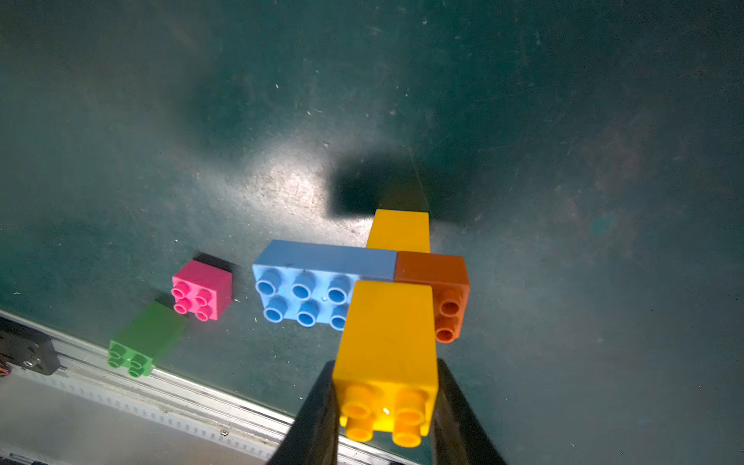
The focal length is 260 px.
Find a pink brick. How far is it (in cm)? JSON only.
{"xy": [202, 283], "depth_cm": 18.9}
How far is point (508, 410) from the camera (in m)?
0.24
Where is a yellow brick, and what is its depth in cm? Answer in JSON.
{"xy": [386, 376], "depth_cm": 7.3}
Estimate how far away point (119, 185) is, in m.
0.18
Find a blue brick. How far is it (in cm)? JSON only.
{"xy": [306, 275], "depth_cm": 10.7}
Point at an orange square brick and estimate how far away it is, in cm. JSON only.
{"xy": [440, 272], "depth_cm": 10.5}
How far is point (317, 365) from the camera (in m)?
0.25
